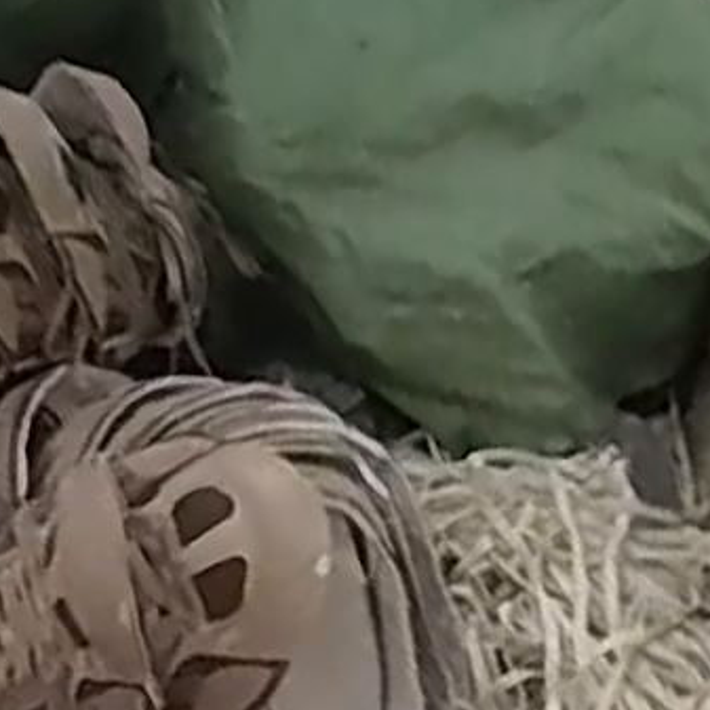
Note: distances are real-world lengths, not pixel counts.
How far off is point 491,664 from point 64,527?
0.964 ft

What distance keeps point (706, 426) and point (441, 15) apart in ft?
1.287

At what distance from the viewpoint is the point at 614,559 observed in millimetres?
927

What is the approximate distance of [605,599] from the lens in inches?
35.03

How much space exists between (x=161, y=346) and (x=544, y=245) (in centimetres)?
29.0

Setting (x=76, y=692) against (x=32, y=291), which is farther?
(x=32, y=291)

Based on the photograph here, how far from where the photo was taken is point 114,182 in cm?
102.2

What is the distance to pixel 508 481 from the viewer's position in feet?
3.279

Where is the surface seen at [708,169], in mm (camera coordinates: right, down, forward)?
(269, -140, 1121)

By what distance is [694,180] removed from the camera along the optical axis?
1.114 meters

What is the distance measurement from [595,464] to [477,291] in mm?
145

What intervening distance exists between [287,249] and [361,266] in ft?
0.214

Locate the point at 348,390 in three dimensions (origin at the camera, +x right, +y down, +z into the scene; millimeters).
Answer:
(-5, 26, 1067)

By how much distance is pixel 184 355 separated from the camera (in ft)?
3.569

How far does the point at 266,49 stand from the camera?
42.74 inches

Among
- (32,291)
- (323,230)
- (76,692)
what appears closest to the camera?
(76,692)

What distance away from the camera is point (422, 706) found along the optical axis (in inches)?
31.20

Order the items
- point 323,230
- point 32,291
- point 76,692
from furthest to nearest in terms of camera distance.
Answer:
point 323,230 > point 32,291 > point 76,692

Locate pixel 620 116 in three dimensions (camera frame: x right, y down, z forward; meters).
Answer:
(0.198, -0.177, 1.106)

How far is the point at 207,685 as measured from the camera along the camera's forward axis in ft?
2.404

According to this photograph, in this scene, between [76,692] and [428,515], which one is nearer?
[76,692]

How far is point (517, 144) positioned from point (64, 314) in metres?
0.348
